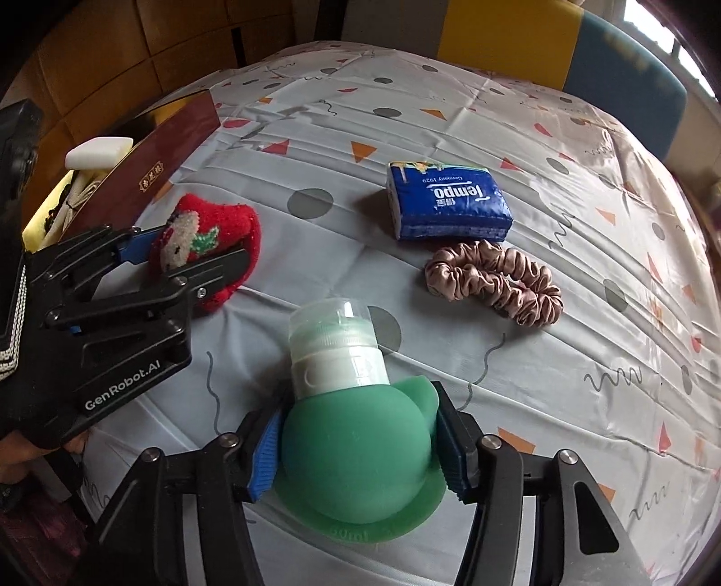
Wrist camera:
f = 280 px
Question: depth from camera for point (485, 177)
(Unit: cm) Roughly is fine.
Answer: The photo places point (485, 177) at a depth of 15 cm.

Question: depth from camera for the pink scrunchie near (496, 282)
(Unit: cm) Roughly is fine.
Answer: The photo places the pink scrunchie near (496, 282) at a depth of 13 cm.

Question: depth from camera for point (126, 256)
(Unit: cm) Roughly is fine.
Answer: The photo places point (126, 256) at a depth of 11 cm.

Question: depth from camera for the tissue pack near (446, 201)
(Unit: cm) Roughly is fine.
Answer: The photo places the tissue pack near (446, 201) at a depth of 14 cm.

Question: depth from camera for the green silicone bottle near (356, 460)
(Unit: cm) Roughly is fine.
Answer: The photo places the green silicone bottle near (356, 460) at a depth of 8 cm.

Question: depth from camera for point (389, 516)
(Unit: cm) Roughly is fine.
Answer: The photo places point (389, 516) at a depth of 8 cm.

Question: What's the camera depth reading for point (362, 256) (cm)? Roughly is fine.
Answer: The range from the camera to point (362, 256) is 15 cm.

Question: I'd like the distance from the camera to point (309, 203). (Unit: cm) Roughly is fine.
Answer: From the viewpoint of this photo, point (309, 203) is 17 cm away.

